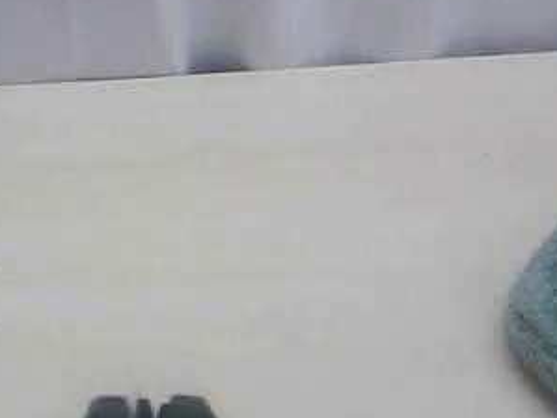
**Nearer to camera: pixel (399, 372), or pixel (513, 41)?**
pixel (399, 372)

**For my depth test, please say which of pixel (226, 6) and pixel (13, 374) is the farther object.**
pixel (226, 6)

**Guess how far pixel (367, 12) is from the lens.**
roughly 25.9 inches

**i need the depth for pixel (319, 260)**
roughly 18.2 inches

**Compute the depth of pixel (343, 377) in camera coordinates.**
roughly 15.3 inches

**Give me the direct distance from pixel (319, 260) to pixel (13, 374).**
roughly 6.4 inches

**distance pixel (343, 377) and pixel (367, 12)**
roughly 13.4 inches

